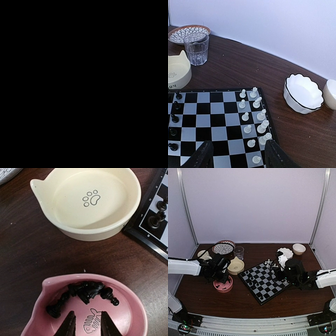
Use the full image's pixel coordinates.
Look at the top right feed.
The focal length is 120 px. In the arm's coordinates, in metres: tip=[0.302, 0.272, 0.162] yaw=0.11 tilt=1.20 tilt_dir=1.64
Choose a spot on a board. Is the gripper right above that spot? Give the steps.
Board: pixel (211, 119)
Going straight down, the gripper lands at: (231, 163)
Gap right in the image ~ -0.046 m
Gap up in the image ~ 0.093 m
Image right, in the arm's axes = (cos(yaw), sin(yaw)) = (cos(0.11), sin(0.11)) = (0.994, 0.110)
Image up, in the arm's axes = (-sin(yaw), cos(yaw)) = (-0.110, 0.994)
Move = gap right * image right + gap up * image up = -0.046 * (0.994, 0.110) + 0.093 * (-0.110, 0.994) = (-0.056, 0.087) m
Target = tip + move = (0.302, 0.272) + (-0.056, 0.087) = (0.246, 0.359) m
Length of the move = sqrt((-0.056)**2 + 0.087**2) = 0.103 m
Lined up (within 0.02 m)? 0.103 >= 0.02, so no
